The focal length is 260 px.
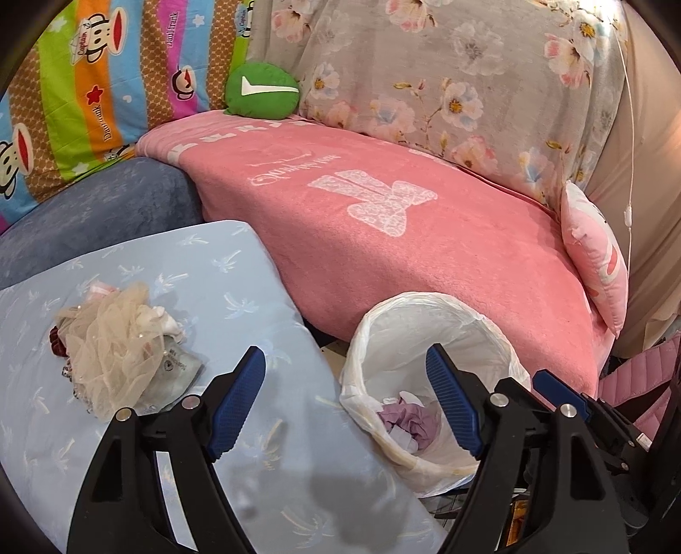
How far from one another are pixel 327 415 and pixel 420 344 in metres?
0.231

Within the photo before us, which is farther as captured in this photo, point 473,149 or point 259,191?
point 473,149

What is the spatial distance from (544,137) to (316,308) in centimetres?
89.8

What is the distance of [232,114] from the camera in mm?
924

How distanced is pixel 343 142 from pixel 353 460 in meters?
0.840

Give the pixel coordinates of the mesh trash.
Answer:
[111, 353]

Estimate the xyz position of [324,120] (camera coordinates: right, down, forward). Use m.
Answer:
(-0.098, -0.704, 1.014)

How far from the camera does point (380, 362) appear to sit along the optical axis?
43.1 cm

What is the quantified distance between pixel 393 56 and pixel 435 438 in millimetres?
1123

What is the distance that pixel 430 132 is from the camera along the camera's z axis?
823 mm

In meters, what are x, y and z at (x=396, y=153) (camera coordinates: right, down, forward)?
(0.162, -0.409, 0.780)

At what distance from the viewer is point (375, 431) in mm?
211

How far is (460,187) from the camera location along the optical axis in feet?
2.193

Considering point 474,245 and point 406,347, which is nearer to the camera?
point 406,347

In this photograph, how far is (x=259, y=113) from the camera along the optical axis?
936 mm

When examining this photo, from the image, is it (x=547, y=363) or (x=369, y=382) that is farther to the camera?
(x=369, y=382)

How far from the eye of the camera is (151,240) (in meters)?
0.358

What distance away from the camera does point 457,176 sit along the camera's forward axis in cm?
73.9
